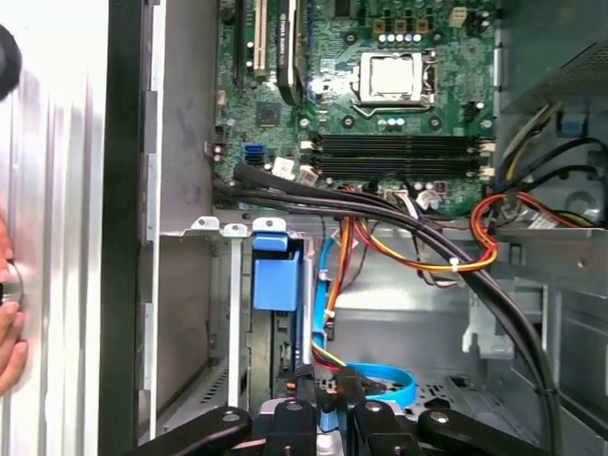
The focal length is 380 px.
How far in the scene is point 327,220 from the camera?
34.4 centimetres

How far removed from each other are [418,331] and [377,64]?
24.4 centimetres

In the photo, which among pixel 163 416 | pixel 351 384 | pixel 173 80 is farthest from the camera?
pixel 173 80

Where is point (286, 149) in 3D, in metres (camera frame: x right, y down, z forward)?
(-0.016, -0.074, 0.338)

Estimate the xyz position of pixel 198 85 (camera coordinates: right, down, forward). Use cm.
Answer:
(-8.7, -12.1, 30.6)

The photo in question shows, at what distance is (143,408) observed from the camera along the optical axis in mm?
193

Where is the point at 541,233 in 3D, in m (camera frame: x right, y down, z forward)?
(0.152, 0.001, 0.238)

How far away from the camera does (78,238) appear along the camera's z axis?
0.378 meters

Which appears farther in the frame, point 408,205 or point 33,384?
point 33,384

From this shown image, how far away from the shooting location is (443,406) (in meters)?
0.296

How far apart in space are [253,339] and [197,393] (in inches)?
3.67

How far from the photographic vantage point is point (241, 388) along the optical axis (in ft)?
0.676

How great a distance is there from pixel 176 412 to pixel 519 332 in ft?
0.708

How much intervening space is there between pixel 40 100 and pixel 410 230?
38.8 centimetres

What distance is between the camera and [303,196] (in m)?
0.268

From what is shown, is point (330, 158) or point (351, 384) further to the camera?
point (330, 158)

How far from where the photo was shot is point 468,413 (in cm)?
27.9

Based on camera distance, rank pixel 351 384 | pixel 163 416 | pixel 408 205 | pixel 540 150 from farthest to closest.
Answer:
1. pixel 540 150
2. pixel 408 205
3. pixel 163 416
4. pixel 351 384

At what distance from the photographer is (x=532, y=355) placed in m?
0.215

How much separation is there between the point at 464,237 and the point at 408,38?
7.15 inches

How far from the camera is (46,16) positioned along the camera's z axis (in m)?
0.378

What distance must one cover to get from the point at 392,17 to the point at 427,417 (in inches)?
13.16

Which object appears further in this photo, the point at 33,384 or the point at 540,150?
the point at 33,384
